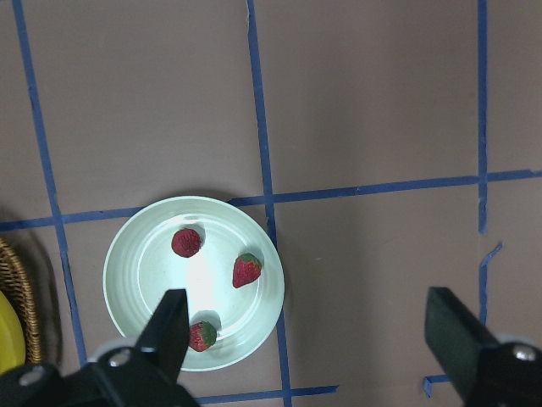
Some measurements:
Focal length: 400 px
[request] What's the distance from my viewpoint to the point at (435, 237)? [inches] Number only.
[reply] 18
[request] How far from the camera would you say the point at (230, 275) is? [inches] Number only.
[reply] 18
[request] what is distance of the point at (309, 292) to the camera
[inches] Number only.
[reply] 18
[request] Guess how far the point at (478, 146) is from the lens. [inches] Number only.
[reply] 17
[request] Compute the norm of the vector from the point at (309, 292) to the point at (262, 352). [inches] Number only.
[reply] 4
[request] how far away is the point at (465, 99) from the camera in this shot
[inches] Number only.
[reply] 17
